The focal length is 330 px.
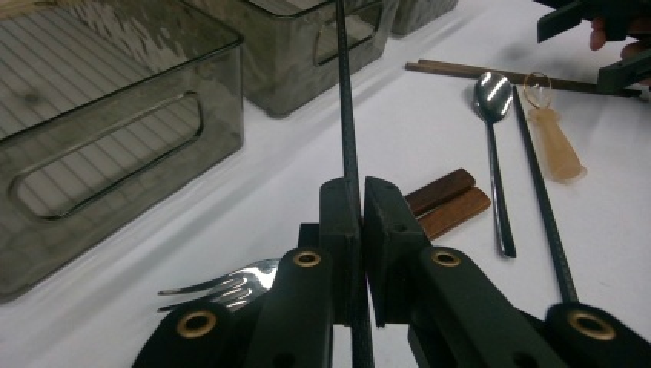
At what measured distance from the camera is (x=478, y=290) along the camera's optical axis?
61 millimetres

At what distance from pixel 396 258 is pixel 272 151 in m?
0.168

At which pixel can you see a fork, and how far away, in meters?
(231, 282), 0.167 meters

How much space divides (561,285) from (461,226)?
0.065 meters

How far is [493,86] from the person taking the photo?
290 mm

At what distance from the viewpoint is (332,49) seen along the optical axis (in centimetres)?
24.8

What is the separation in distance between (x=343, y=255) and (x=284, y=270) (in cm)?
1.6

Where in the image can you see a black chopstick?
(344, 98)

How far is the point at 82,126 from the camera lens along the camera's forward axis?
0.418 feet

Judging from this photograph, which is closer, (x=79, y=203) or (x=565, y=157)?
(x=79, y=203)

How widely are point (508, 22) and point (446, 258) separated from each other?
0.464 metres

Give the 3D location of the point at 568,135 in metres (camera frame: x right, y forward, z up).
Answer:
(0.215, 0.292, 0.043)

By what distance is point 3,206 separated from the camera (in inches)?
4.77

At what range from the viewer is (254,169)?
0.219 metres

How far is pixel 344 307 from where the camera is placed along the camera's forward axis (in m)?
0.078

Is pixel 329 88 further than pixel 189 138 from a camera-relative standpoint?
Yes

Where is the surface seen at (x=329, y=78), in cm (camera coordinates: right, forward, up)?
(0.3, 27.0, 8.5)

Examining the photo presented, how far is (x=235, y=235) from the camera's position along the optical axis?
0.618ft

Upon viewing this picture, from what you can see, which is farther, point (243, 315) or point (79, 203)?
point (79, 203)
